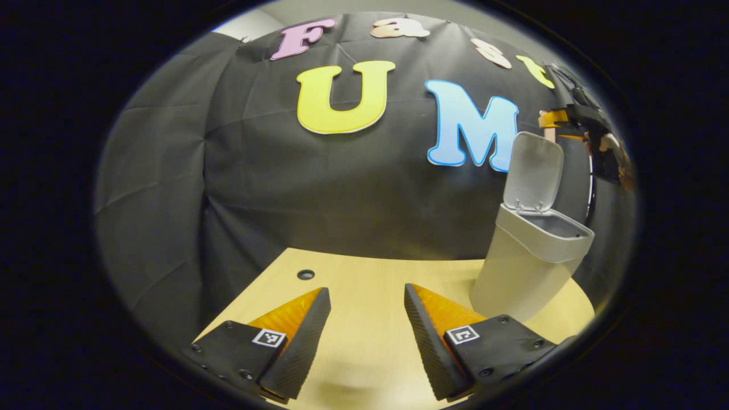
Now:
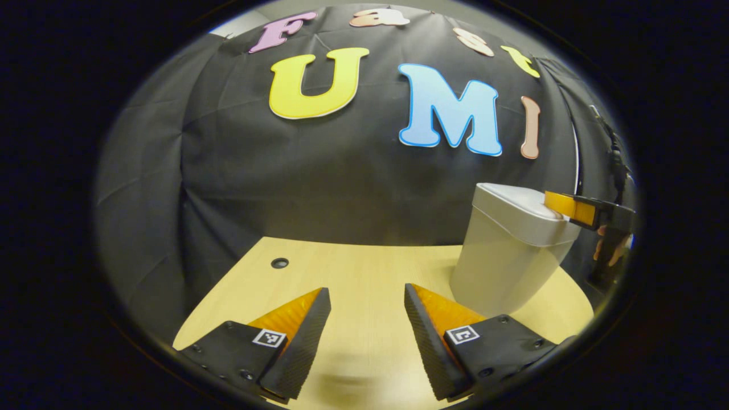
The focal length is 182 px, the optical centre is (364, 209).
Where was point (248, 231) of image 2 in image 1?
[273, 242]
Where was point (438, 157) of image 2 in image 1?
[464, 176]
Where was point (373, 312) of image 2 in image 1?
[398, 324]
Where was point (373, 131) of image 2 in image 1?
[402, 149]
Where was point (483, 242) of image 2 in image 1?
[503, 257]
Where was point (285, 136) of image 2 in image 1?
[314, 150]
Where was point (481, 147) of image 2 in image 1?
[503, 165]
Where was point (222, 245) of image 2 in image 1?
[244, 254]
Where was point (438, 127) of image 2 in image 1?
[464, 146]
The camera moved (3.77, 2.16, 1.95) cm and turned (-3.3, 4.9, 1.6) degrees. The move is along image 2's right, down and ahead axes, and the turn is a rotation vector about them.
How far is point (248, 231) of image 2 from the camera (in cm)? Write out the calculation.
Same point in image 1: (273, 242)
Lens distortion: too large to triangulate
Depth by eye ≈ 61.1 cm
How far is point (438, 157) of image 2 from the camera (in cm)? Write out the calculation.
Same point in image 1: (464, 176)
Lens distortion: too large to triangulate
Depth by eye ≈ 49.8 cm
